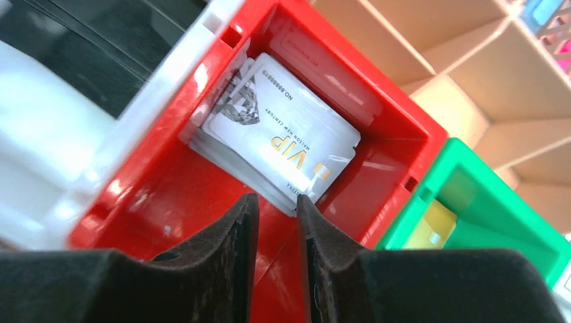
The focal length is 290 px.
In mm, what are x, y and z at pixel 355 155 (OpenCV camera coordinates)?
(48, -6, 205)

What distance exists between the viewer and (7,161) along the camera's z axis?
0.559ft

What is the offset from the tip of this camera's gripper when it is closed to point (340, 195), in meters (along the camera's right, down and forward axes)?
(0.040, 0.002, 0.041)

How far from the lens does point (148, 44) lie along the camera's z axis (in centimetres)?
16.4

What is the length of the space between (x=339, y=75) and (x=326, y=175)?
0.072 m

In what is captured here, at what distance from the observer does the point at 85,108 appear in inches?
7.09

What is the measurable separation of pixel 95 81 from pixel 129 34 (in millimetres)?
34

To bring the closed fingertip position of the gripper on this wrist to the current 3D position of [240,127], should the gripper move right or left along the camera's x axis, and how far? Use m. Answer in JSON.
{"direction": "left", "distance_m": 0.024}

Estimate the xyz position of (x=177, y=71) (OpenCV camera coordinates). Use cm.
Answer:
(-4.5, -3.8, 12.0)

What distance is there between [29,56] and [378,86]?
20.2 cm

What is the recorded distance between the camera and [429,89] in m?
0.202

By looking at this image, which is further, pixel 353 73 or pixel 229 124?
pixel 229 124

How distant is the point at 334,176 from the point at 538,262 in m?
0.140

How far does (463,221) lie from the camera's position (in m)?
0.241

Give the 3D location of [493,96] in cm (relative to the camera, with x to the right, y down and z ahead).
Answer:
(13.8, -4.5, 19.4)

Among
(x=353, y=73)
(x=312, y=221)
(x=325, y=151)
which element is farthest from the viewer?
(x=325, y=151)

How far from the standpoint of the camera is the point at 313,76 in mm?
171

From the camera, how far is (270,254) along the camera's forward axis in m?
0.215

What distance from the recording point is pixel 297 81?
188 mm

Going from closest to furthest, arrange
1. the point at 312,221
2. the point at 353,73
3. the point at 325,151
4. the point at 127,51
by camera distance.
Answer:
the point at 312,221
the point at 353,73
the point at 127,51
the point at 325,151

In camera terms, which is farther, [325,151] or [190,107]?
[325,151]

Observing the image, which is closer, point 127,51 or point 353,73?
point 353,73

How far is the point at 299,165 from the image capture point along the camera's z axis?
0.630ft

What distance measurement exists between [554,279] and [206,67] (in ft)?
0.768

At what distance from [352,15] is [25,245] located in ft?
0.708

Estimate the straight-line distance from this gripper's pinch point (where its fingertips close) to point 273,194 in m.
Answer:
0.054

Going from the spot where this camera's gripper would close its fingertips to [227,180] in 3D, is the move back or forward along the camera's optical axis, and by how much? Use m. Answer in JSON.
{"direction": "forward", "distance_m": 0.054}
